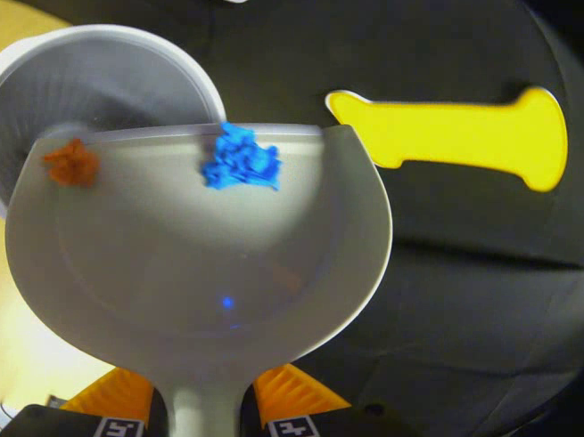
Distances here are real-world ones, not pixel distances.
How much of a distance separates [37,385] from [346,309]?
0.35 metres

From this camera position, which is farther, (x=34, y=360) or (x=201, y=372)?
(x=34, y=360)

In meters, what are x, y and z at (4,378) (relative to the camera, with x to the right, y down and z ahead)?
(-0.303, 0.220, 0.145)

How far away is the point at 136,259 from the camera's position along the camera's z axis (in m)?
0.15

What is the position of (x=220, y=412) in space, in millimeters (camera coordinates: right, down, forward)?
(-20, 86, 85)

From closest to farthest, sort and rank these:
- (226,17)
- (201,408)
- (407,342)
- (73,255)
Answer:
1. (201,408)
2. (73,255)
3. (226,17)
4. (407,342)

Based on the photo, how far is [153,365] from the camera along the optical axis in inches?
4.04

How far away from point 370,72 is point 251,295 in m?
0.28

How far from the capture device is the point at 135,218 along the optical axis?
15.6 cm

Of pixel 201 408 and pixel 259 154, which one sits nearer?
pixel 201 408

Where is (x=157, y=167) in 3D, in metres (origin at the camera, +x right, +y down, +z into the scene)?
(-0.085, -0.038, 0.166)

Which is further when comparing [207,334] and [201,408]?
[207,334]

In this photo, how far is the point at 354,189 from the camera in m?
0.19

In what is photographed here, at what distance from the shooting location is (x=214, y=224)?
169 mm

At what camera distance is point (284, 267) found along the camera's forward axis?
0.17 meters

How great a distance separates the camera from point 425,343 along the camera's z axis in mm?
516

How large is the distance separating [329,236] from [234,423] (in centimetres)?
13.4

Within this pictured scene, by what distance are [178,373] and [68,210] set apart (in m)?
0.13

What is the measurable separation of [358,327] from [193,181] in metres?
0.51

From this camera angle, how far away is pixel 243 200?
0.18 metres

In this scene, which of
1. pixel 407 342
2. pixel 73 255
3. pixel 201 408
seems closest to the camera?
pixel 201 408

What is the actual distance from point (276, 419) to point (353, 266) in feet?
0.35

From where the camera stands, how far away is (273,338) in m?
0.14
